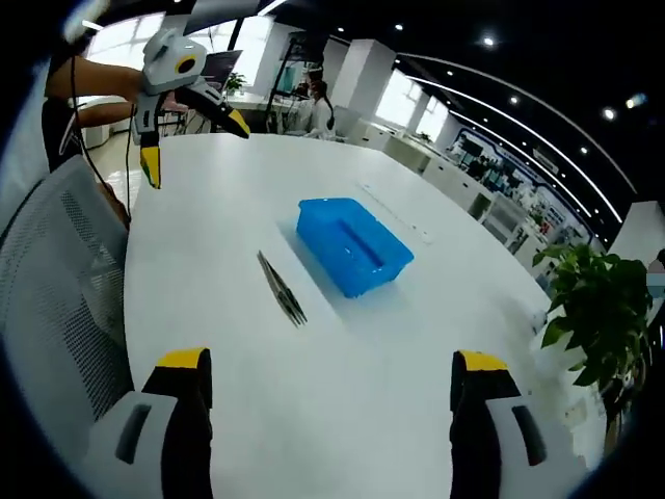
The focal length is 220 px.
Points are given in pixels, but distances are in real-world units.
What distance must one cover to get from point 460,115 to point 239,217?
22.712ft

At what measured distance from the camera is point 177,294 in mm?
202

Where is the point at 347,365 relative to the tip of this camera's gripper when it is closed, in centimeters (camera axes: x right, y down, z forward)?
(1.1, 5.9, 9.1)

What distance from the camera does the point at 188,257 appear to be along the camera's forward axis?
0.245 m

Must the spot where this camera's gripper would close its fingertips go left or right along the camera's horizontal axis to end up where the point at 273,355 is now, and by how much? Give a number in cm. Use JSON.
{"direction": "left", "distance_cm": 6.5}

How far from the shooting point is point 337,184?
1.886ft

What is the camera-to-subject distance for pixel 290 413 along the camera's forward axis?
0.159m

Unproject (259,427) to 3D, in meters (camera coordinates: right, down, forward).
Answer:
(-0.065, 0.151, 0.139)

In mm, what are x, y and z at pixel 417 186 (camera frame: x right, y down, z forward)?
(360, -291, 869)

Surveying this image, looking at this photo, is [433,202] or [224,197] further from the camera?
[433,202]

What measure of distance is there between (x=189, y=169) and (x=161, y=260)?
29.6cm

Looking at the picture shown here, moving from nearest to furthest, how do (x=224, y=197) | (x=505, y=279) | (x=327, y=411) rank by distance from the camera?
(x=327, y=411)
(x=224, y=197)
(x=505, y=279)

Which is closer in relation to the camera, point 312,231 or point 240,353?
point 240,353

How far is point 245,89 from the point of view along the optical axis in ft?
9.104

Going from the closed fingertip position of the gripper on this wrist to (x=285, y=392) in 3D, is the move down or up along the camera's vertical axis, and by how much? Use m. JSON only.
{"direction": "down", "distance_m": 0.069}

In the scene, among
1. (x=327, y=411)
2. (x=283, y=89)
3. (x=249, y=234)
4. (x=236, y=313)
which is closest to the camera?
(x=327, y=411)

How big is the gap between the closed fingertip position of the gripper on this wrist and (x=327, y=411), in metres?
0.100

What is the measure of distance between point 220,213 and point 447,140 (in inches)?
271.41

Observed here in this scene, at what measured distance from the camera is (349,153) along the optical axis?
3.018ft

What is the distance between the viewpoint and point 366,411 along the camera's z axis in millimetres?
180

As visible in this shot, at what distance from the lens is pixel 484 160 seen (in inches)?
153.77

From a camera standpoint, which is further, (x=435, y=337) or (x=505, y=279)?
(x=505, y=279)

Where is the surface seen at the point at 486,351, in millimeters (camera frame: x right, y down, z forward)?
(267, 171, 286)

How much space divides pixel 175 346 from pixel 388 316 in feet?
0.867

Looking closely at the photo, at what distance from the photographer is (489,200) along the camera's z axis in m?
2.061

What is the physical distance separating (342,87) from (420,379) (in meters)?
4.769

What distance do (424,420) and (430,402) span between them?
0.085 feet
